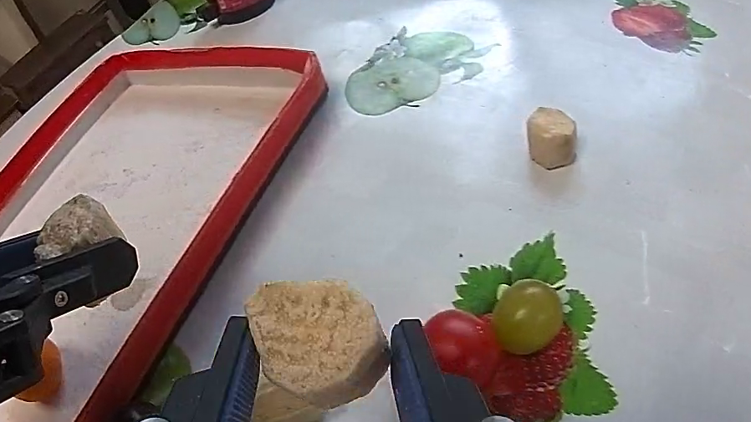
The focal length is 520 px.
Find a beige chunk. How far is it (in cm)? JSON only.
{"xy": [319, 339], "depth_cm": 10.9}
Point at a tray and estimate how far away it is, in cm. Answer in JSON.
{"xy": [175, 135], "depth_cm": 33.0}
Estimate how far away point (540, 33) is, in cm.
30.0
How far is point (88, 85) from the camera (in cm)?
37.9
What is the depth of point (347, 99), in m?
0.307
